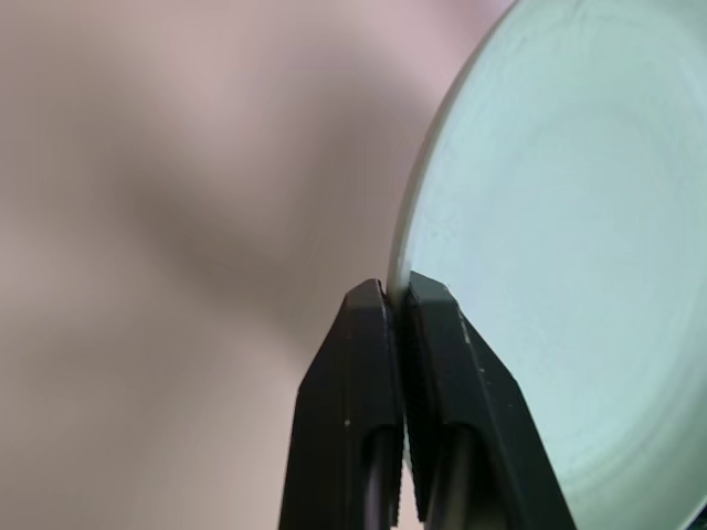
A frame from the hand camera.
The depth at the spot at pixel x=494, y=145 is eleven centimetres.
Measured from the camera, the spot at pixel x=593, y=216 is fourteen centimetres away.
The distance between the camera and the spot at pixel x=318, y=361 comes out to seven centimetres.
A straight line from the spot at pixel x=593, y=216 to the spot at pixel x=318, y=361 would be eleven centimetres long.
The z-distance from the camera to the spot at pixel x=611, y=474 is fifteen centimetres.
Seen from the camera, the spot at pixel x=554, y=172 lies at a depth of thirteen centimetres.
The distance from the camera to the spot at pixel x=335, y=351 is seven centimetres.
